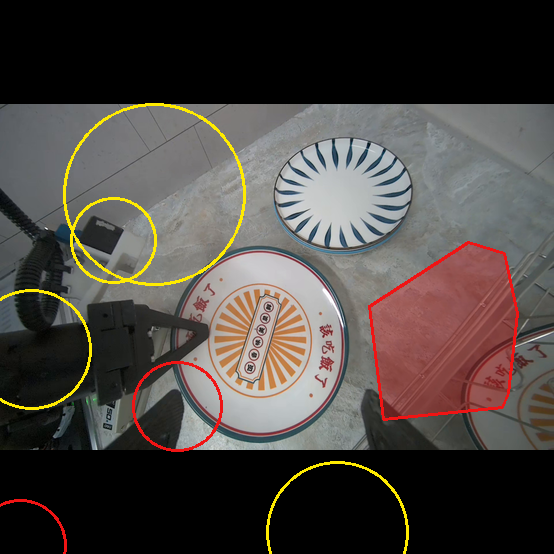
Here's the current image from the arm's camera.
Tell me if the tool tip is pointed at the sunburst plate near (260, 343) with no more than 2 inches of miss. Nope
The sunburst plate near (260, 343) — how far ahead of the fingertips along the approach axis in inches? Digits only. 5.2
